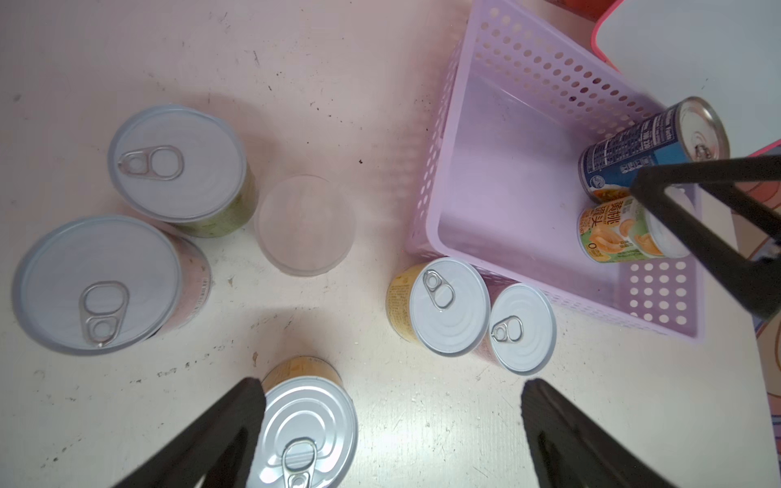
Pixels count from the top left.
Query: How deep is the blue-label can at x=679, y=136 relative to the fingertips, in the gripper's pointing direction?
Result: Around 23.6 cm
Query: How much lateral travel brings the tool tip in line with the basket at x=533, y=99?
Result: Right 18.7 cm
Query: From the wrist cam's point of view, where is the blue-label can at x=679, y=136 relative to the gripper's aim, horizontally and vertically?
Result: Right 30.0 cm / up 5.0 cm
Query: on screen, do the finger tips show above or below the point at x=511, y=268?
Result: Below
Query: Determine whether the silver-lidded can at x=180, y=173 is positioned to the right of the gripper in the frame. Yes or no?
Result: No
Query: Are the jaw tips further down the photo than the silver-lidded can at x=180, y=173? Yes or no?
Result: Yes
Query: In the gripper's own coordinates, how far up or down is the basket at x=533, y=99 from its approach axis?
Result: Up 8.1 cm
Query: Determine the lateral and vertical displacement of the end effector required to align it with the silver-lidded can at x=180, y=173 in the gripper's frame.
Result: Left 13.5 cm / up 4.4 cm
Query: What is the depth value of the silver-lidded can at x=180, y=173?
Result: Around 17.5 cm
